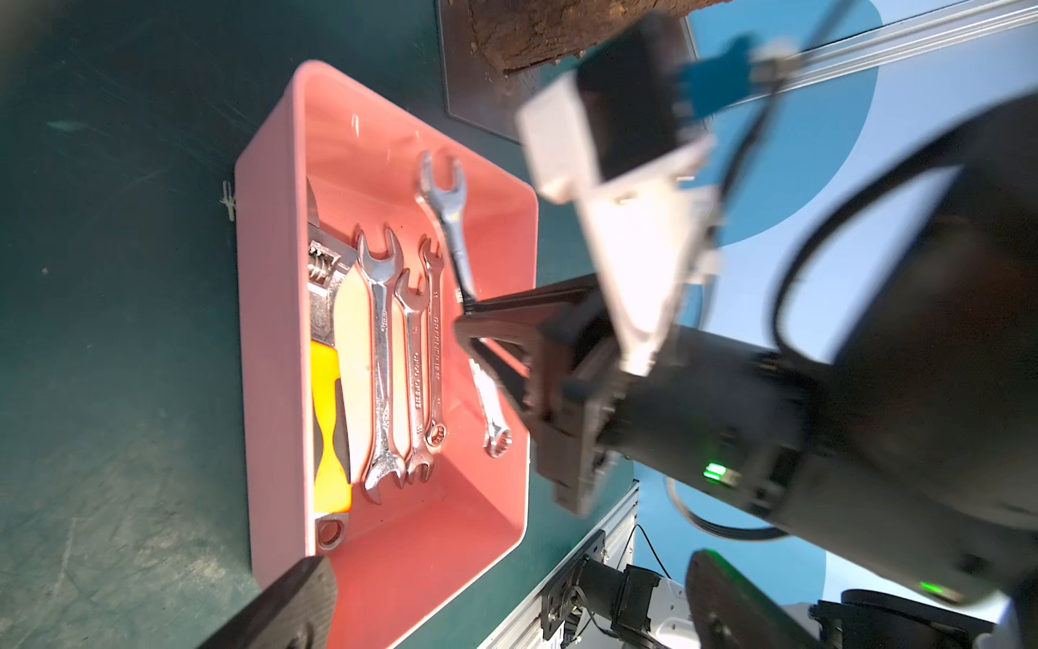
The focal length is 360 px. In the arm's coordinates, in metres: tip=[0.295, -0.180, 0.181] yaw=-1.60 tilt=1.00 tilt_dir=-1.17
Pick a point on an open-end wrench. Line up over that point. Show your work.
Open-end wrench: pixel (412, 300)
Going straight down, the gripper lands at: (256, 417)
Gap right in the image ~ 0.099 m
Gap up in the image ~ 0.054 m
Image right, in the arm's axes = (cos(yaw), sin(yaw)) = (cos(-1.60), sin(-1.60)) = (-0.029, -1.000)
Image up, in the arm's axes = (-sin(yaw), cos(yaw)) = (1.000, -0.029)
Move = gap right * image right + gap up * image up = 0.099 * (-0.029, -1.000) + 0.054 * (1.000, -0.029) = (0.051, -0.101) m
Target = tip + move = (0.295, -0.180) + (0.051, -0.101) = (0.346, -0.281) m
Length of the move = sqrt(0.051**2 + (-0.101)**2) = 0.113 m
Lined up to begin with (within 0.02 m)? 0.113 >= 0.02, so no
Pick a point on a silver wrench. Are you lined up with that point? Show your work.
Silver wrench: pixel (445, 204)
Going straight down, the gripper lands at: (256, 417)
Gap right in the image ~ 0.061 m
Gap up in the image ~ 0.102 m
Image right, in the arm's axes = (cos(yaw), sin(yaw)) = (cos(-1.60), sin(-1.60)) = (-0.029, -1.000)
Image up, in the arm's axes = (-sin(yaw), cos(yaw)) = (1.000, -0.029)
Move = gap right * image right + gap up * image up = 0.061 * (-0.029, -1.000) + 0.102 * (1.000, -0.029) = (0.100, -0.064) m
Target = tip + move = (0.295, -0.180) + (0.100, -0.064) = (0.395, -0.244) m
Length of the move = sqrt(0.100**2 + (-0.064)**2) = 0.119 m
Lined up (within 0.02 m)? 0.119 >= 0.02, so no
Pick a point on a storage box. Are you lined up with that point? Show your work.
Storage box: pixel (423, 542)
Going straight down, the gripper lands at: (256, 417)
Gap right in the image ~ 0.079 m
Gap up in the image ~ -0.096 m
Image right, in the arm's axes = (cos(yaw), sin(yaw)) = (cos(-1.60), sin(-1.60)) = (-0.029, -1.000)
Image up, in the arm's axes = (-sin(yaw), cos(yaw)) = (1.000, -0.029)
Move = gap right * image right + gap up * image up = 0.079 * (-0.029, -1.000) + (-0.096) * (1.000, -0.029) = (-0.098, -0.076) m
Target = tip + move = (0.295, -0.180) + (-0.098, -0.076) = (0.197, -0.256) m
Length of the move = sqrt((-0.098)**2 + (-0.076)**2) = 0.124 m
Lined up (within 0.02 m)? 0.124 >= 0.02, so no
